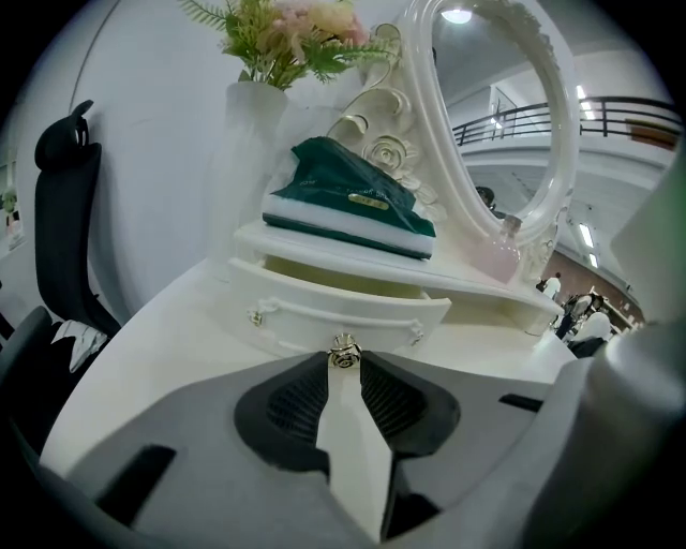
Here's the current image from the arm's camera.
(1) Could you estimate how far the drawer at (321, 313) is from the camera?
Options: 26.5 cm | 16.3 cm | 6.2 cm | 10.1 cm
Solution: 10.1 cm
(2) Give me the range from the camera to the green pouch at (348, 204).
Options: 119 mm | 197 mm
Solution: 119 mm
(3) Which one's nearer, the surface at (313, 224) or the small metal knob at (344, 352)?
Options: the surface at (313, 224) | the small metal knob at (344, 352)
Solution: the small metal knob at (344, 352)
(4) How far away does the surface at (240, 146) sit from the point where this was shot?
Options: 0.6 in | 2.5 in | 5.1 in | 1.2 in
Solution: 5.1 in
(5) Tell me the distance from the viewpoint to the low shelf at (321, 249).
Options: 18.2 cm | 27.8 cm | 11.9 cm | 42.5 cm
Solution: 11.9 cm
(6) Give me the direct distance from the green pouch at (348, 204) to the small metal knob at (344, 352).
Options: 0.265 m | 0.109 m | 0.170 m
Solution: 0.109 m
